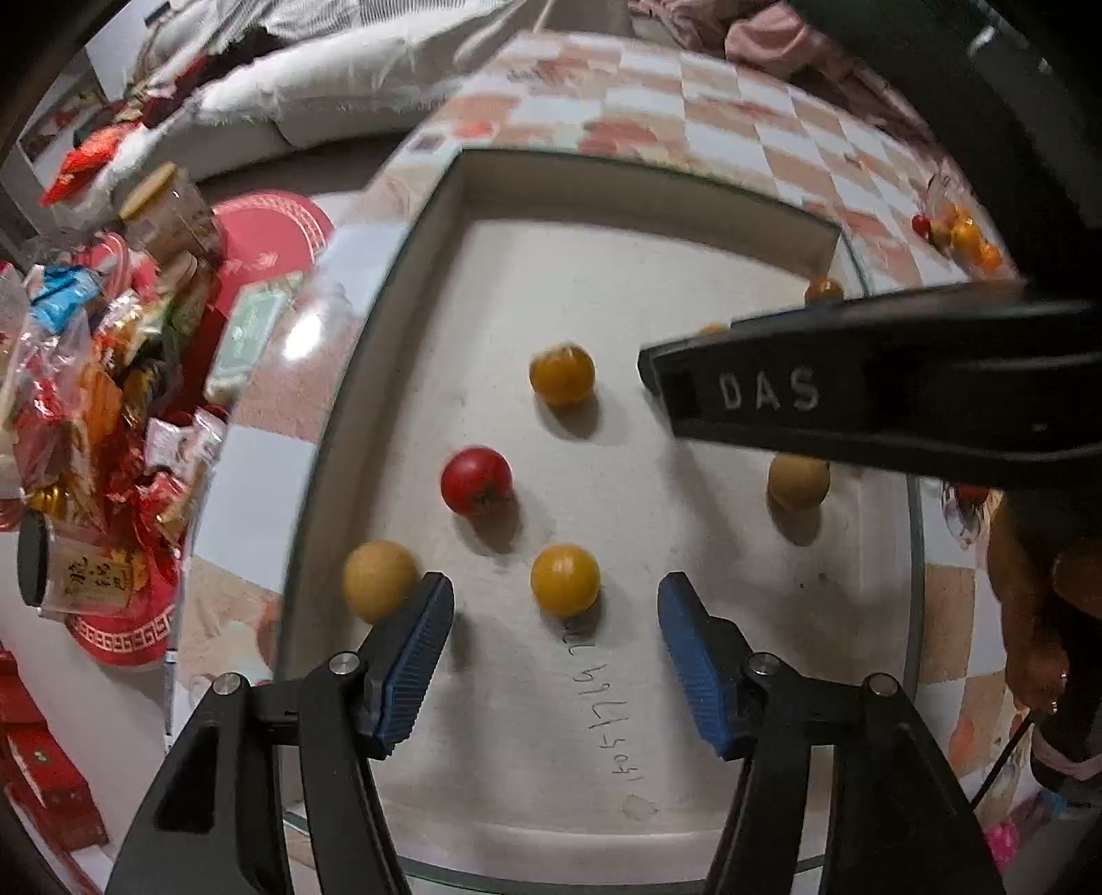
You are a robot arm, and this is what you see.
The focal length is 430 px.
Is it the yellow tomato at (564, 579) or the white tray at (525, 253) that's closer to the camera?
yellow tomato
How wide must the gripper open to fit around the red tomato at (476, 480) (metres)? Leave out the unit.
0.022
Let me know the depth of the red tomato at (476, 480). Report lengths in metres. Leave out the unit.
0.123
